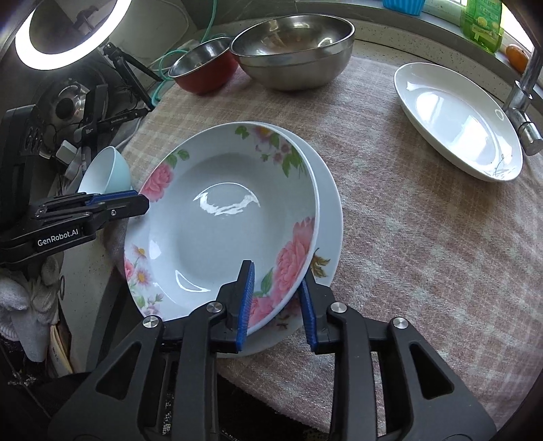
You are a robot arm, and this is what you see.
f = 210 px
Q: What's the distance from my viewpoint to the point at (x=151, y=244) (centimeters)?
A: 17.3
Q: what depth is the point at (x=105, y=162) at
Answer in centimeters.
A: 22.1
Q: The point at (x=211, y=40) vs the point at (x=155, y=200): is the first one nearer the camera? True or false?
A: False
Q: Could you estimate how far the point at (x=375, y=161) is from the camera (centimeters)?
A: 16.5
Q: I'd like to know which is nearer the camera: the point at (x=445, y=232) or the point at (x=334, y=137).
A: point at (x=445, y=232)
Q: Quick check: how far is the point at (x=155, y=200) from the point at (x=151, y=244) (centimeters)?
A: 4.3
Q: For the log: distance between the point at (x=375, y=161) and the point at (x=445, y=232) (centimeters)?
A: 8.9
